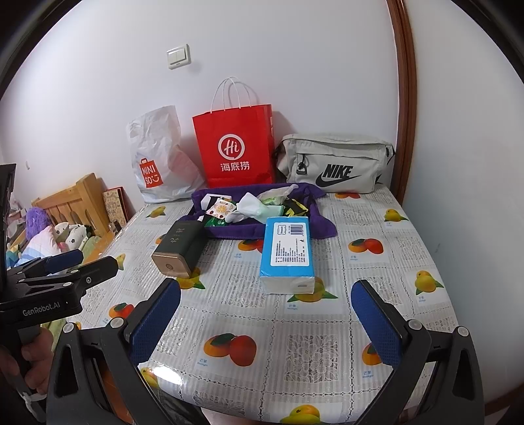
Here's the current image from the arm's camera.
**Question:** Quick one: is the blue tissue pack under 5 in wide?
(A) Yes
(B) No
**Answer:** (A)

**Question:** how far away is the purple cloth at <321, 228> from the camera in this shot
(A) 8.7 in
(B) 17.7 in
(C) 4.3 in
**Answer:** (B)

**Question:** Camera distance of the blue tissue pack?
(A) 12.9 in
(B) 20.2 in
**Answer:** (A)

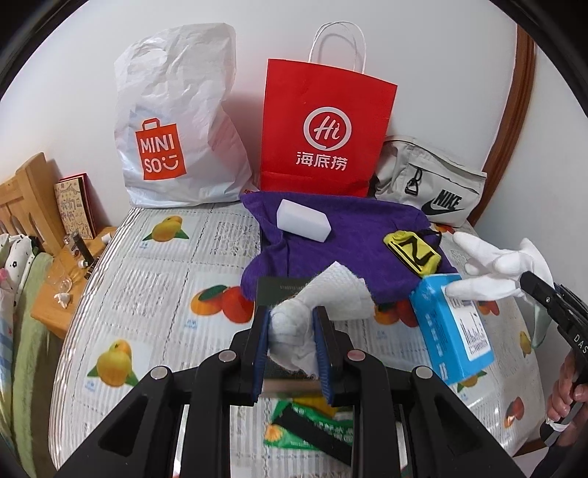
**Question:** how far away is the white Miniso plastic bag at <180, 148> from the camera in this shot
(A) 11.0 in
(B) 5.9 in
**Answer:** (A)

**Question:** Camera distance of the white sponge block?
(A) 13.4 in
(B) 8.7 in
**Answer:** (A)

